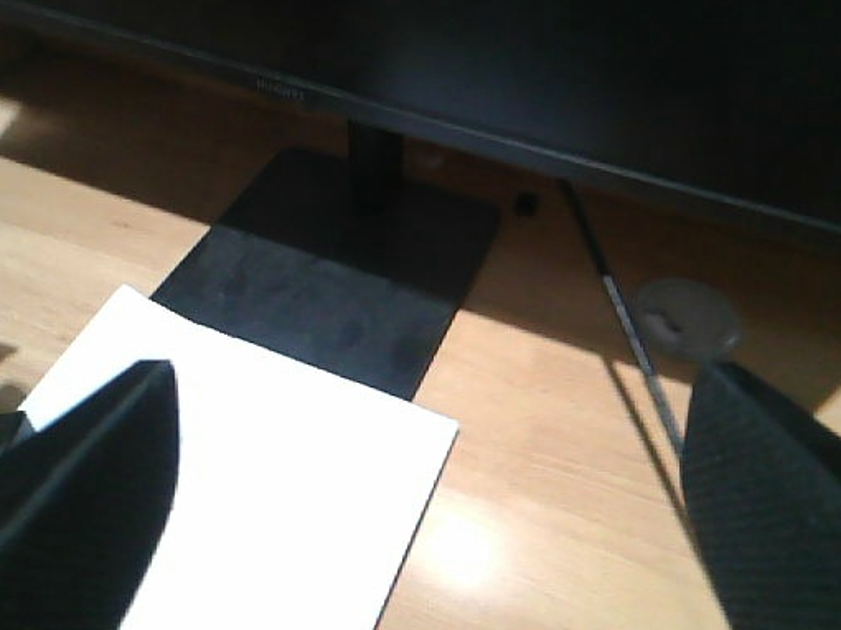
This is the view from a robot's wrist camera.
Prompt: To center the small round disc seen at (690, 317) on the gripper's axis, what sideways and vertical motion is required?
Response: 6.4in to the right and 6.7in down

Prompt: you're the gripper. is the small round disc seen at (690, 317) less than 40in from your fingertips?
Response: yep

